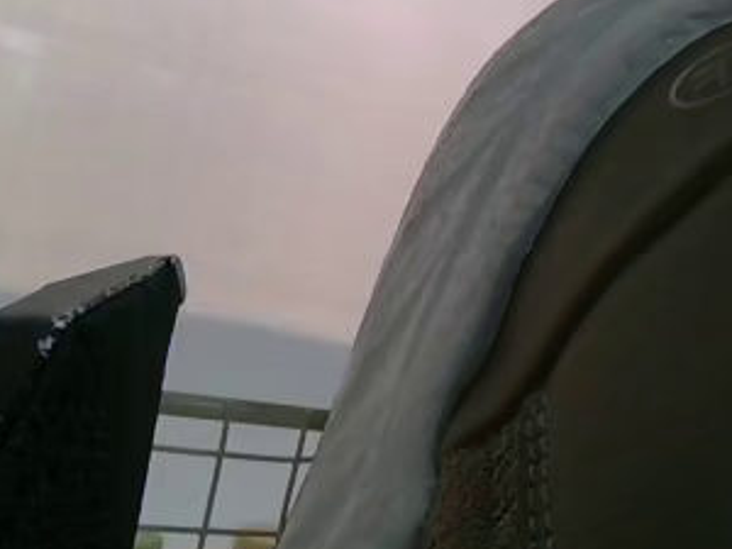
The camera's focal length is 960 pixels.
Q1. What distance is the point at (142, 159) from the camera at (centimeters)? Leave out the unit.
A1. 69.3

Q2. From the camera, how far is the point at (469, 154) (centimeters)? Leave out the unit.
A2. 13.2

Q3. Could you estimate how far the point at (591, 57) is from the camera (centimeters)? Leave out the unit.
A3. 12.4

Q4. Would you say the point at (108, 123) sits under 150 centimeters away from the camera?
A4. Yes.

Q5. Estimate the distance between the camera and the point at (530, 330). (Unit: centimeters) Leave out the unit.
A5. 10.0

